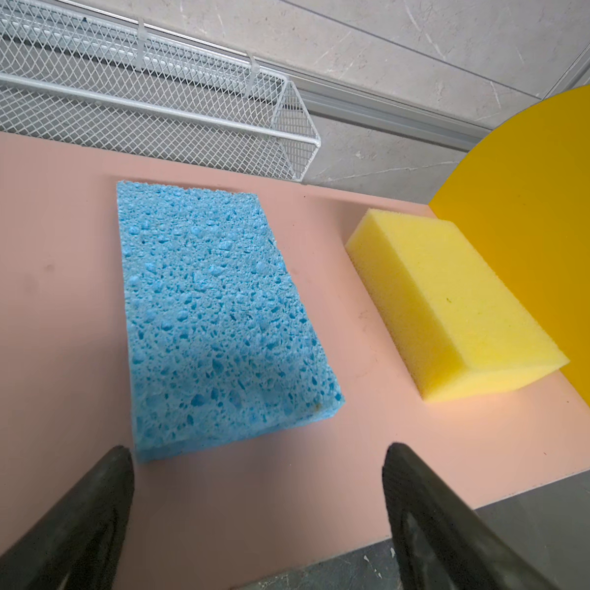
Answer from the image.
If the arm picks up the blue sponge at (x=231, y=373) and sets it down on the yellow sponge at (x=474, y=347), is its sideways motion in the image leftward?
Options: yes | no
no

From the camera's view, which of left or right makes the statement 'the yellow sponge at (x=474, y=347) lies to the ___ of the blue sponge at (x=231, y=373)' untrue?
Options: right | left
left

